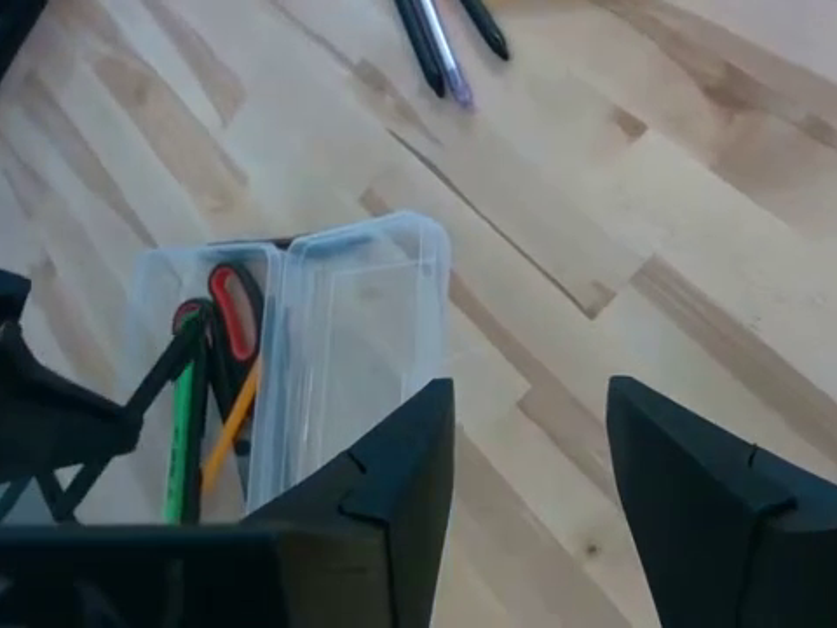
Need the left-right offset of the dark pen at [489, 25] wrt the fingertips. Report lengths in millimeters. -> Left by 10mm.
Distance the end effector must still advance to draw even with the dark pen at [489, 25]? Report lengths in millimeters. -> 251mm.
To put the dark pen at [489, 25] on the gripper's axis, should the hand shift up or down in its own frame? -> Up.
